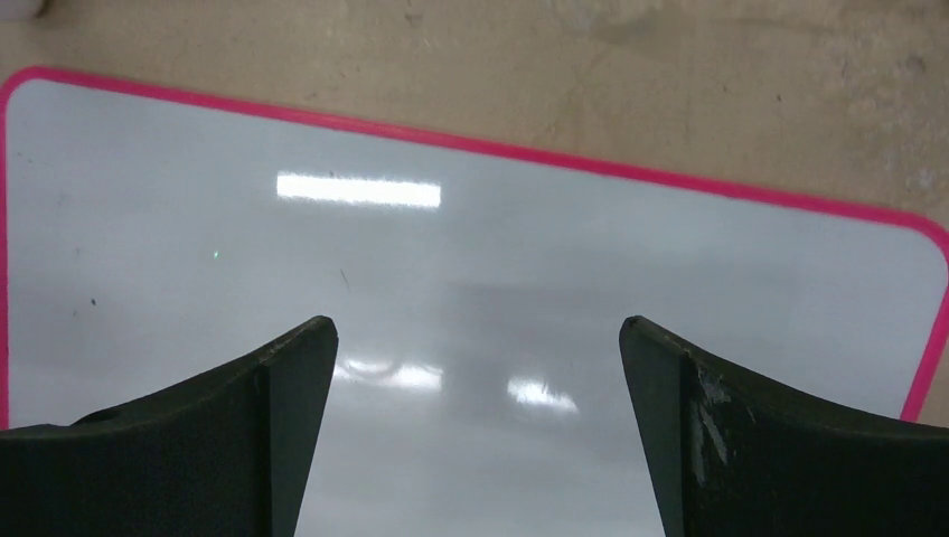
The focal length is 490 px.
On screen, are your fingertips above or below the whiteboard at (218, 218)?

below

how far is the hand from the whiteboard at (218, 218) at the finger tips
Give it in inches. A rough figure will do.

6in

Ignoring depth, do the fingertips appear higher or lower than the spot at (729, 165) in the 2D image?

lower

